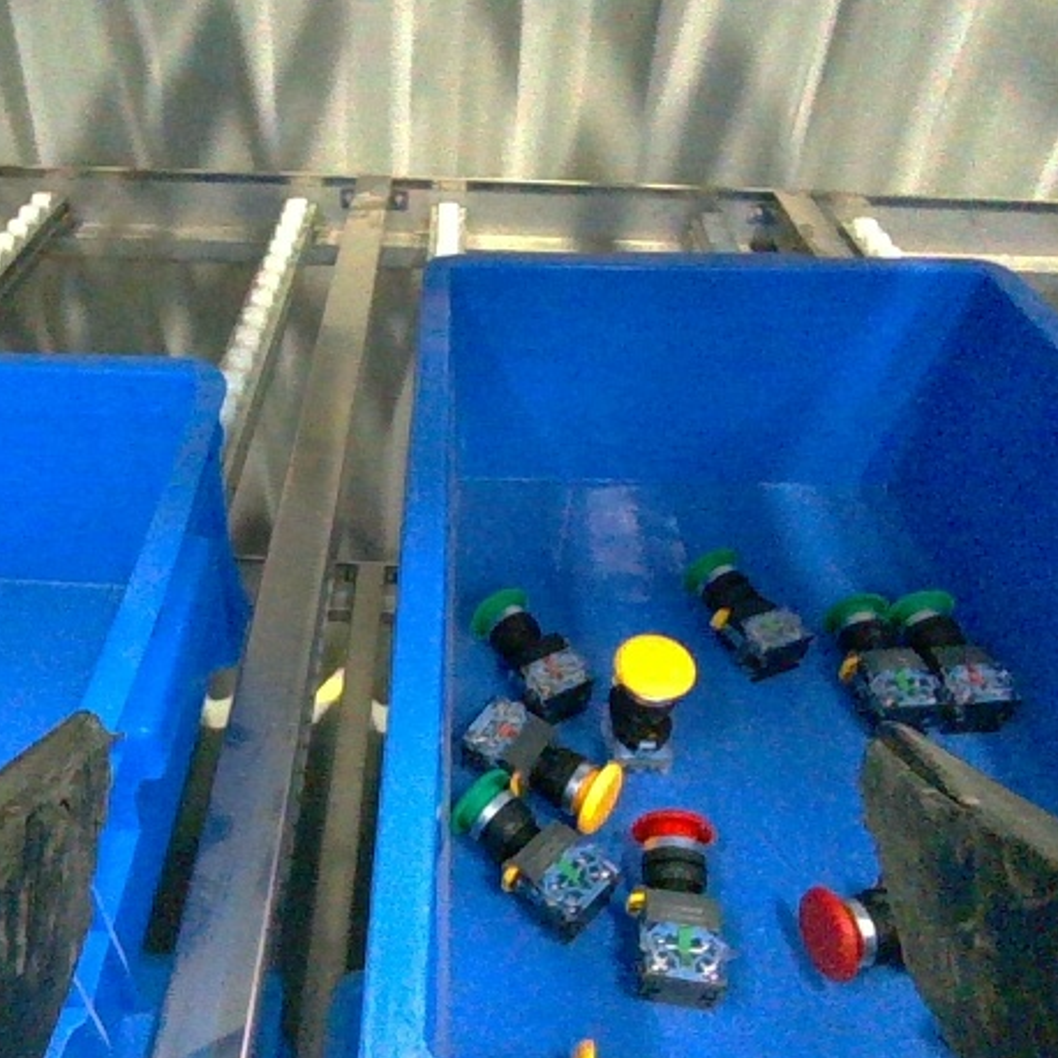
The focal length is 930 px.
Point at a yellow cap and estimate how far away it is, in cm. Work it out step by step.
Position in the image: (652, 666)
Opposite edges: (615, 667), (696, 667)
Size in the image = 696 − 615 = 81 px
Actual size ≈ 4.1 cm
Distance = focal length × actual size / size in the image = 930 × 4.1 / 81 = 47.1 cm
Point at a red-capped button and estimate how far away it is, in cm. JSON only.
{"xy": [825, 920], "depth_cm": 39.2}
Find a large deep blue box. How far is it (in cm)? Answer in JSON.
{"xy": [892, 430], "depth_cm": 63.6}
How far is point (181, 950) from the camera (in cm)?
35.0
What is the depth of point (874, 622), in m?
0.536
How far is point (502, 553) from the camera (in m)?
0.628
